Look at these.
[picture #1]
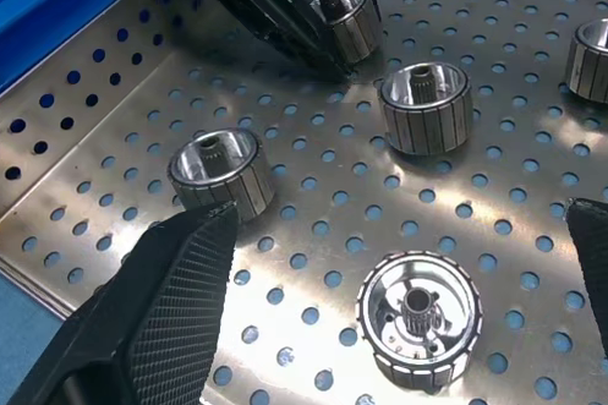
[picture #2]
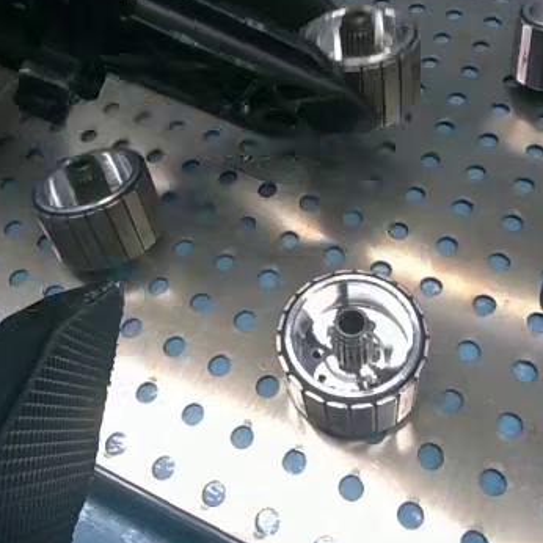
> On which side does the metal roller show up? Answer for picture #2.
left
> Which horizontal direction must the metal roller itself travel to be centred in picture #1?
left
